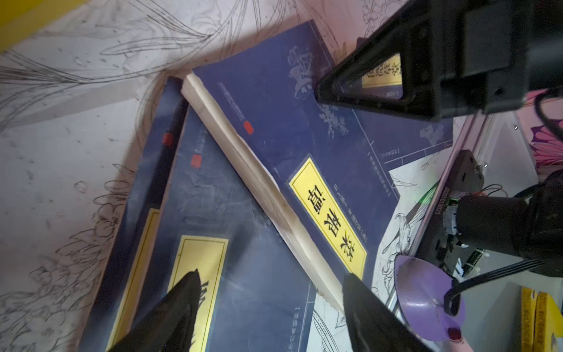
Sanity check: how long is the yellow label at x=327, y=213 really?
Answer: approximately 104 mm
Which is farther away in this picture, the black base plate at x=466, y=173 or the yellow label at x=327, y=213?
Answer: the black base plate
